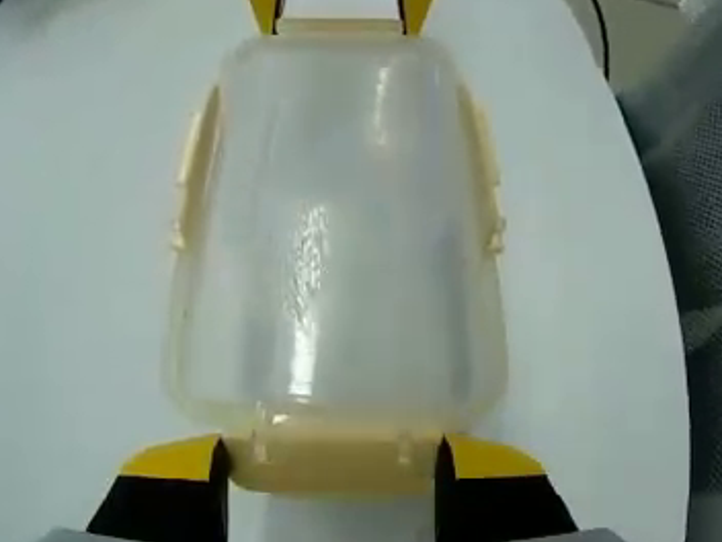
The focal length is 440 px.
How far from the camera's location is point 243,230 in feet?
0.637

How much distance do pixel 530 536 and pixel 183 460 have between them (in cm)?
7.9

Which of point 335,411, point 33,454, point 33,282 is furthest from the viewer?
point 33,282

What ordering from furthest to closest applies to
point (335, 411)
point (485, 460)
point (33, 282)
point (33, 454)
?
point (33, 282), point (33, 454), point (335, 411), point (485, 460)

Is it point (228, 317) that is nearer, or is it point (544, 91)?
point (228, 317)

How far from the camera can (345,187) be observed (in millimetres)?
198

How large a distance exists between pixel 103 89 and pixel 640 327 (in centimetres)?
44.4

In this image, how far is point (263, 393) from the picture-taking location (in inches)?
6.90

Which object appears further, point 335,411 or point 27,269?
point 27,269

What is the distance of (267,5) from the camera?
0.565 feet

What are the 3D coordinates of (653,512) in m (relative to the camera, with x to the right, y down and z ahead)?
(0.159, 0.135, 0.169)

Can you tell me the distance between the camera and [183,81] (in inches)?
11.93

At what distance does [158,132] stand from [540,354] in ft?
0.954

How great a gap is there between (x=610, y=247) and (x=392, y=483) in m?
0.194

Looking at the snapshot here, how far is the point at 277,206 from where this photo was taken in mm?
196

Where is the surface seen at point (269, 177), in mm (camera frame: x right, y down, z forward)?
(-42, -43, 196)

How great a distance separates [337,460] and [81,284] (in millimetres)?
220

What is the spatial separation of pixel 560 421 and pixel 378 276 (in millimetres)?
121

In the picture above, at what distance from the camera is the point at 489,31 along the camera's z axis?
303mm

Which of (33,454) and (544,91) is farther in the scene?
(544,91)

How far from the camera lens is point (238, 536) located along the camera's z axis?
183 millimetres

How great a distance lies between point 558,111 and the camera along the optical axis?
0.880 feet

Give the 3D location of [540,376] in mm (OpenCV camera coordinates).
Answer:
(92, 55, 206)
